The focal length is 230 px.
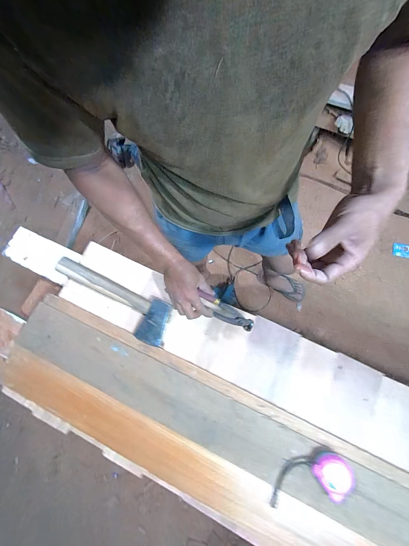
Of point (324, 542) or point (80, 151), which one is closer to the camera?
point (80, 151)

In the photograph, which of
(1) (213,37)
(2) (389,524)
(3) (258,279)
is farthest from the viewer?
(3) (258,279)

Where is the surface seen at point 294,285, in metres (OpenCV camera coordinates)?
(0.501, 0.072, 1.280)

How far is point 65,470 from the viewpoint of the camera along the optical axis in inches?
55.24

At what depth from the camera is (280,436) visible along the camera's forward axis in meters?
0.517

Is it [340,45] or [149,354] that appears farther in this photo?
[149,354]

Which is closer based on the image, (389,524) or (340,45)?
(340,45)

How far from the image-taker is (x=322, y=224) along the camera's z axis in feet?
4.901

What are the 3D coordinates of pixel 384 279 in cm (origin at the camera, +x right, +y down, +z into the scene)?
(111.4, 4.2, 142.1)

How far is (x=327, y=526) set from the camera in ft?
1.552

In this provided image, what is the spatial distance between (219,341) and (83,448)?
1.500 m

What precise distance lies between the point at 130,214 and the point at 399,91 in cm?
42.9

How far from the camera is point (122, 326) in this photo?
1.998ft

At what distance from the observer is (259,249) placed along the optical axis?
25.82 inches

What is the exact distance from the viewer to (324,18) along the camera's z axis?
16.8 cm

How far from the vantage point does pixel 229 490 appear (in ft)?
1.611

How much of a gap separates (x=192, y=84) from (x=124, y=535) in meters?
1.977

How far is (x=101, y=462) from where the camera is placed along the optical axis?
140.8 cm

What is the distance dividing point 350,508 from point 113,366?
0.593 metres

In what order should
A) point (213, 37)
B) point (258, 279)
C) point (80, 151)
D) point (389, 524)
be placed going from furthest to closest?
point (258, 279) → point (389, 524) → point (80, 151) → point (213, 37)

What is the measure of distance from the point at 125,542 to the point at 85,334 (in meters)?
1.481

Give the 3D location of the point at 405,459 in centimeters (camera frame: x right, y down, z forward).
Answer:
(44.4, 41.3, 50.8)

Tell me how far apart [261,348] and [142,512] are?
145.3 cm
